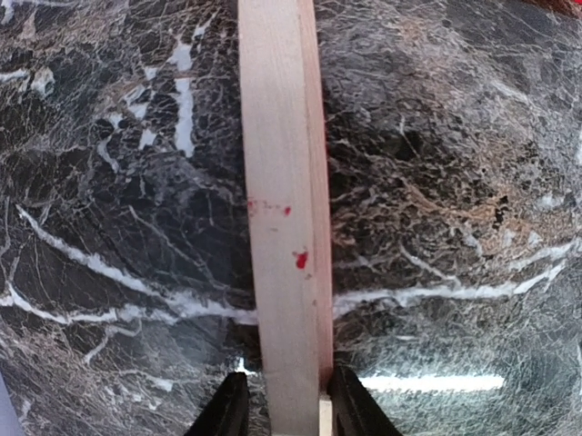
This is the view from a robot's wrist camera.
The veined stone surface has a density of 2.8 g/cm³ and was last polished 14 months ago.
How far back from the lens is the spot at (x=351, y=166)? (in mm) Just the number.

89

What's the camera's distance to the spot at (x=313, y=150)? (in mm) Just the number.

75

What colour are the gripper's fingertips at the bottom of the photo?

Black

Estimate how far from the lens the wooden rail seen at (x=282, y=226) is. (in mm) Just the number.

74

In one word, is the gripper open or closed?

Open

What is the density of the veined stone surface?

2.8 g/cm³

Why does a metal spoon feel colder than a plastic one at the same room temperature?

Metal conducts heat away from your hand faster than plastic does.

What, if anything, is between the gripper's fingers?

A long, pale wooden strip is between the fingers.

